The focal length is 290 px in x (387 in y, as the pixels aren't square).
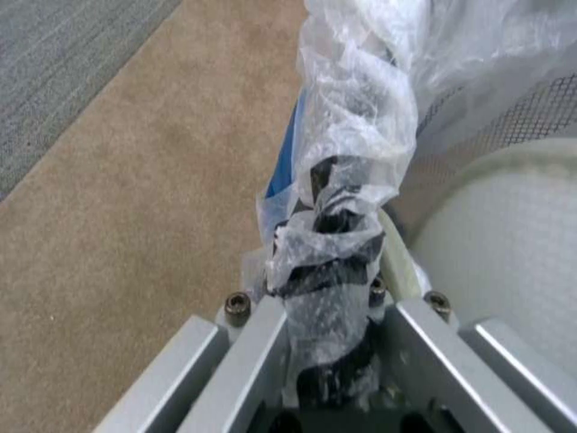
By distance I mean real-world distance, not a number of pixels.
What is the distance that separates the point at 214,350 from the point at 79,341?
366 mm

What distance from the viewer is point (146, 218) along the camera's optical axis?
0.45m

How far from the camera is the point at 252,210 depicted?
19.30 inches

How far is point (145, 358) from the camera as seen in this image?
35.9cm

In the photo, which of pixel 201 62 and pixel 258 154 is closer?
pixel 258 154

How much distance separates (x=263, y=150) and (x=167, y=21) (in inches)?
15.06

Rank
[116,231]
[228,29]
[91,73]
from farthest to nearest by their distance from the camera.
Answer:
[228,29] > [91,73] > [116,231]

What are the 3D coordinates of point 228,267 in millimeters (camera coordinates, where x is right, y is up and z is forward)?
(-87, -56, 435)

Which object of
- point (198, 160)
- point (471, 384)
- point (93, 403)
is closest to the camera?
point (471, 384)

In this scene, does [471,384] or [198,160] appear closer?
[471,384]

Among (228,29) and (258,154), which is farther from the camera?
(228,29)

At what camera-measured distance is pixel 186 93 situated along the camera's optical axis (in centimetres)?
58.9

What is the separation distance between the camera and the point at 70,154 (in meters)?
0.48

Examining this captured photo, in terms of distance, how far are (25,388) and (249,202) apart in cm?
32.7

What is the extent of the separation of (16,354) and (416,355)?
0.44 meters

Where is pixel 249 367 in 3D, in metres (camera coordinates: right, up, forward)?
(-0.009, -0.028, 0.072)

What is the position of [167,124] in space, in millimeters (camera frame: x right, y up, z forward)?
(-221, 130, 542)

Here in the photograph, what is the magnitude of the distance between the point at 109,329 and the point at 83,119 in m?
0.31

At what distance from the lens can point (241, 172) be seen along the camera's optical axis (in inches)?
20.53

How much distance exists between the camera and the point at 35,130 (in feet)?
1.63

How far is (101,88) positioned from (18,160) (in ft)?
0.57

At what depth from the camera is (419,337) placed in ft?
0.26

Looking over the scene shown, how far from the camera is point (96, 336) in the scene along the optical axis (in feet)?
1.18
